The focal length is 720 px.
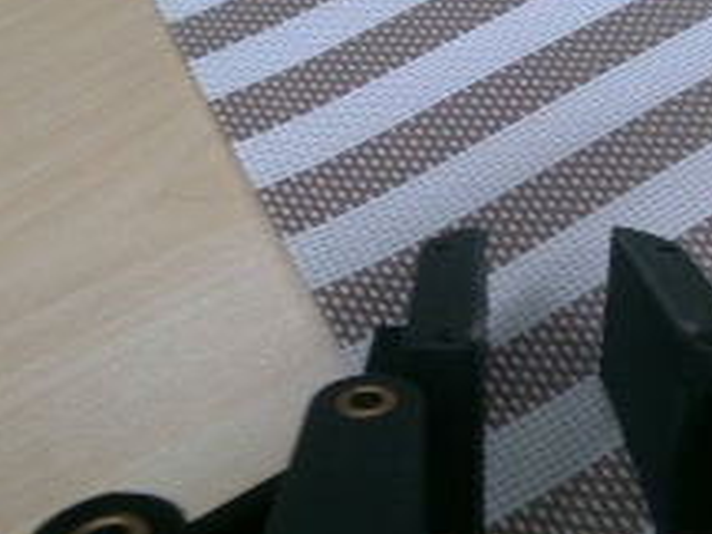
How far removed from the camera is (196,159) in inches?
5.45

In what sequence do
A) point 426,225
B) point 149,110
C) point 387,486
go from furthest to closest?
point 149,110, point 426,225, point 387,486

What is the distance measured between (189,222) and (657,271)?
85mm

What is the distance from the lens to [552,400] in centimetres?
9.4

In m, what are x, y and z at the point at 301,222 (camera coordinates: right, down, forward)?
(-0.009, -0.008, 0.128)

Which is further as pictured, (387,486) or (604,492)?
(604,492)

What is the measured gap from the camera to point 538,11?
136 millimetres

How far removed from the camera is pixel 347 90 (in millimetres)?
138

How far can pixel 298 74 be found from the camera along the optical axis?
0.141 m

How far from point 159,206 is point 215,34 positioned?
0.039m

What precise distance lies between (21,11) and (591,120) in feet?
0.396

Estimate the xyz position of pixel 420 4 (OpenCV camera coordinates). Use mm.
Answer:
(13, -53, 143)

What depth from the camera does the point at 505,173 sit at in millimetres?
124

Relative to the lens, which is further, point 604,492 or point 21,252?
point 21,252

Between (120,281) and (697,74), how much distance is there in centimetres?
11.0

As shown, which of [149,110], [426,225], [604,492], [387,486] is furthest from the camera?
[149,110]

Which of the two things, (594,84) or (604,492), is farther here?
(594,84)

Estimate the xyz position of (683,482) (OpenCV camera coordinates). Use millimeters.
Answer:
(33, 22, 67)

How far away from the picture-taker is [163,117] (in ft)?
0.472

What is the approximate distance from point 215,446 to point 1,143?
0.076 metres

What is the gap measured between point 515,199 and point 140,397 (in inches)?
2.73

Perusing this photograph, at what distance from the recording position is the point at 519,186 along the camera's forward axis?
0.402 ft

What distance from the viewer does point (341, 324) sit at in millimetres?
119
